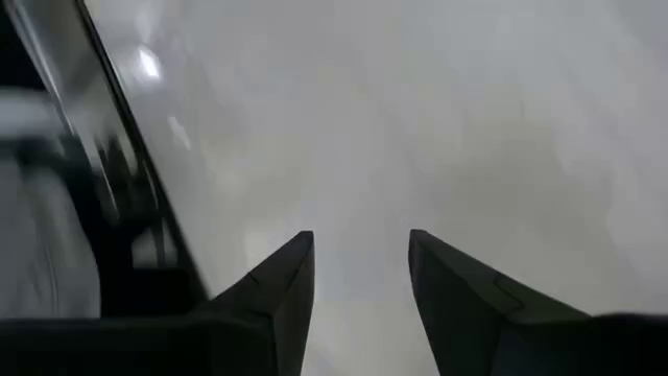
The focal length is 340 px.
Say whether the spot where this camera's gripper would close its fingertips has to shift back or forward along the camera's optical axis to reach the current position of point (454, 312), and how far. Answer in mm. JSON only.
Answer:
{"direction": "back", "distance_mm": 36}

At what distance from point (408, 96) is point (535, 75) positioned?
0.076 meters

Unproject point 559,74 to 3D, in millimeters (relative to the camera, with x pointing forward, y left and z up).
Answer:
(188, -128, 63)

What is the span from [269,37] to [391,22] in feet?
0.353

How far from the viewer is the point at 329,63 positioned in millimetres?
258

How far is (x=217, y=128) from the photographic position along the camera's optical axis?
0.324 metres

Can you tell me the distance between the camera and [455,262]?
3.04 inches

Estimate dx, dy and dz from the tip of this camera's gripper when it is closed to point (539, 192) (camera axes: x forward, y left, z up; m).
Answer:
(0.090, -0.112, 0.015)

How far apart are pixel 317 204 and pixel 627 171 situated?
198mm

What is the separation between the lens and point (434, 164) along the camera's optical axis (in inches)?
8.95

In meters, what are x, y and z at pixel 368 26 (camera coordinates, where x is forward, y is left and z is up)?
(0.239, -0.026, 0.114)

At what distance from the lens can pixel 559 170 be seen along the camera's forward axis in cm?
19.3

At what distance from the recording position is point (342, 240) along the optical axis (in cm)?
26.9

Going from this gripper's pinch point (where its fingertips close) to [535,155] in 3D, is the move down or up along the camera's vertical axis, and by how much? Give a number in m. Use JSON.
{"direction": "up", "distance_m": 0.037}

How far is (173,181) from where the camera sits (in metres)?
0.365

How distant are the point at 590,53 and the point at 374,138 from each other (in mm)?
133

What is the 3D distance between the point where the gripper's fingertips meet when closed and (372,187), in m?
0.145

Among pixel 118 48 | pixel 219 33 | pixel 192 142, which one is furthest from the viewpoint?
pixel 118 48

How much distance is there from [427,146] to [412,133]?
14 millimetres

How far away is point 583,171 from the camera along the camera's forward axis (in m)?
0.187

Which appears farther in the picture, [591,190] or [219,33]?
[219,33]

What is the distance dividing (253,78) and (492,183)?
21.2 cm

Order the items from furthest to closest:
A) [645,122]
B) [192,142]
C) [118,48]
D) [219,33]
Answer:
[118,48]
[192,142]
[219,33]
[645,122]

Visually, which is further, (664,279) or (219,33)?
(219,33)

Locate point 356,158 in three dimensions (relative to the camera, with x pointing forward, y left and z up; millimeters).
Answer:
(256, -18, 22)

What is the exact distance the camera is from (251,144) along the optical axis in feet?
1.002
